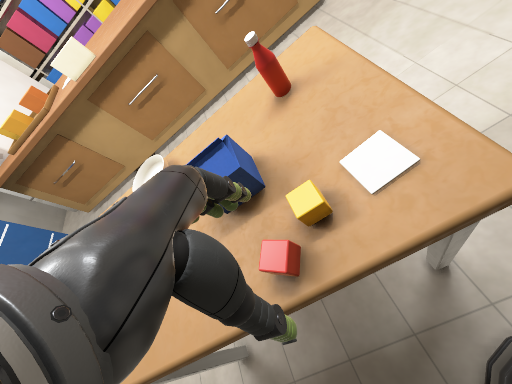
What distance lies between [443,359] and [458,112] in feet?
3.736

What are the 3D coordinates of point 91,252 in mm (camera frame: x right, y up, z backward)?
(-49, -18, -68)

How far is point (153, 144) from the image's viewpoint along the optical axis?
2.666m

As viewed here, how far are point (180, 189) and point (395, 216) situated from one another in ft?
1.300

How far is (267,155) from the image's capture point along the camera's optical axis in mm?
612

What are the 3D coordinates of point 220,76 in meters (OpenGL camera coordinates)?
(-0.362, 1.177, -2.331)

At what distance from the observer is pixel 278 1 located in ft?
6.561

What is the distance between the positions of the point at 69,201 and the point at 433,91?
377.8 centimetres

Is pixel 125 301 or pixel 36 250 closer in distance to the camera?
pixel 125 301

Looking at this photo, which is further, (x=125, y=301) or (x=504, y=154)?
(x=504, y=154)

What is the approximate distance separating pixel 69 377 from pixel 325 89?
0.658m

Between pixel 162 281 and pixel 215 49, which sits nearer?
pixel 162 281

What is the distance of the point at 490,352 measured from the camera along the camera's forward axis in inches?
32.37

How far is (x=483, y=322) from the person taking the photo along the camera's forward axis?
85.8 cm

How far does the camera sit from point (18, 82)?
3.152 metres

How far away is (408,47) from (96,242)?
198.9 cm

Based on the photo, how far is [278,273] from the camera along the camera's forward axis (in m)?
0.418

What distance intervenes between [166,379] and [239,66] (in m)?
2.461

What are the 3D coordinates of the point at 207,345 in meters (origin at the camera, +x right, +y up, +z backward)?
(-0.105, -0.332, -0.494)

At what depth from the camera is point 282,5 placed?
2.031m

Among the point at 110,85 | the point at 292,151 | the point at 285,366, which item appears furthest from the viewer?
the point at 110,85

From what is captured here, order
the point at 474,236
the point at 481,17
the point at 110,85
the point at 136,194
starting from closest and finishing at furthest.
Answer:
the point at 136,194, the point at 474,236, the point at 481,17, the point at 110,85

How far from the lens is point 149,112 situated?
7.752ft
